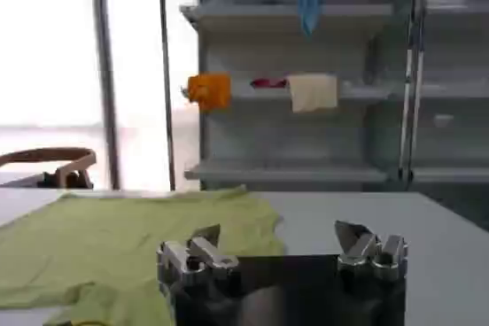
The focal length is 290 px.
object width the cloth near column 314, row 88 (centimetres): 19.2
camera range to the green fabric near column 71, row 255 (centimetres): 43.4
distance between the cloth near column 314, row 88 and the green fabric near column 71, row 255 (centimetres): 103.6
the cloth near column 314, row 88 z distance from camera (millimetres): 1229
